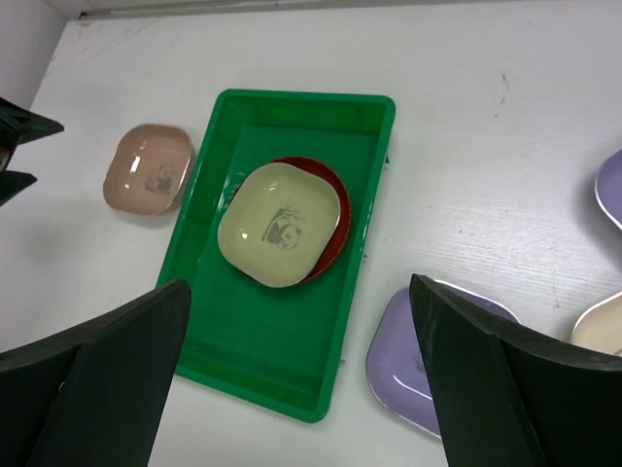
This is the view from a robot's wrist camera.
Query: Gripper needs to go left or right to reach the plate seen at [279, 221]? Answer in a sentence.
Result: Horizontally, the plate seen at [279, 221] is offset from the gripper to the left.
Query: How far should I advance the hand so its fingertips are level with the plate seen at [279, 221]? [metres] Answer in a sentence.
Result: Along the gripper's pointing direction, the plate seen at [279, 221] lies ahead of the fingertips by 0.252 metres.
